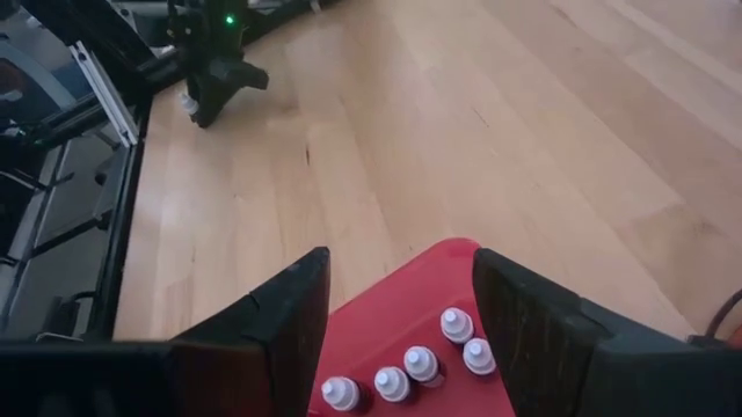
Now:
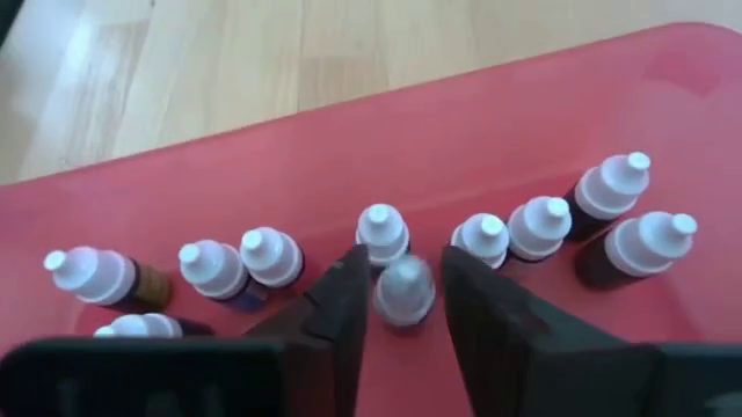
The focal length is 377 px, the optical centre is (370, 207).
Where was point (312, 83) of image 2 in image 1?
hidden
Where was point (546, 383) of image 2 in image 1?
on the gripper
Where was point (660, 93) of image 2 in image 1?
[461, 266]
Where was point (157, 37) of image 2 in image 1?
[201, 282]
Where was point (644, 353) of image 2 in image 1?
on the gripper
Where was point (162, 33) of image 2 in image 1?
[203, 278]
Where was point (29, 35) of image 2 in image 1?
[130, 304]
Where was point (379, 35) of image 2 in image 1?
[328, 239]
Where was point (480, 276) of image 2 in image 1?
on the gripper
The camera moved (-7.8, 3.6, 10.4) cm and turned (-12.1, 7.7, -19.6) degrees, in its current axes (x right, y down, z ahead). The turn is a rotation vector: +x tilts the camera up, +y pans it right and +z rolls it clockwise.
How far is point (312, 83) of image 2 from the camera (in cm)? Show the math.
Same point in image 1: hidden, so can't triangulate
Depth ≈ 19.6 cm
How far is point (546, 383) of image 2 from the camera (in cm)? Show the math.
Same point in image 1: it moves with the camera, so can't triangulate
Depth ≈ 5.2 cm
